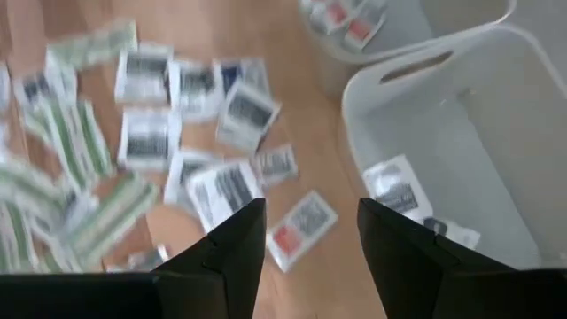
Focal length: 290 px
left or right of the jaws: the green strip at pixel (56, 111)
In this image, the green strip at pixel (56, 111) sits on the gripper's left.
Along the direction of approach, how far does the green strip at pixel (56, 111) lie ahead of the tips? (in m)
Looking down the gripper's axis, the fingertips are behind the green strip at pixel (56, 111) by 0.160 m.
